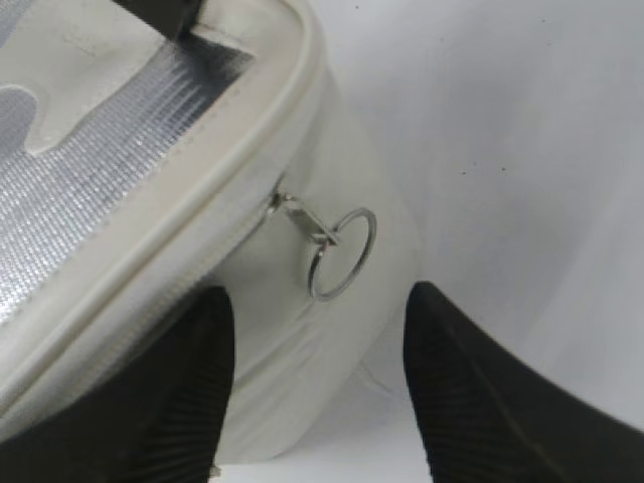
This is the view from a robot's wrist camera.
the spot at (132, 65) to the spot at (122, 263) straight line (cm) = 6.0
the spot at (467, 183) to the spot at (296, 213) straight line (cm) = 11.8
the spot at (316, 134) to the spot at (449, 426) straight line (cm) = 7.2
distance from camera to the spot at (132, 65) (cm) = 13.0
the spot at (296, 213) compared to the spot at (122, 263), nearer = spot at (122, 263)
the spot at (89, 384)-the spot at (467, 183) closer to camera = spot at (89, 384)
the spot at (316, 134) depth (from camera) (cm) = 12.4
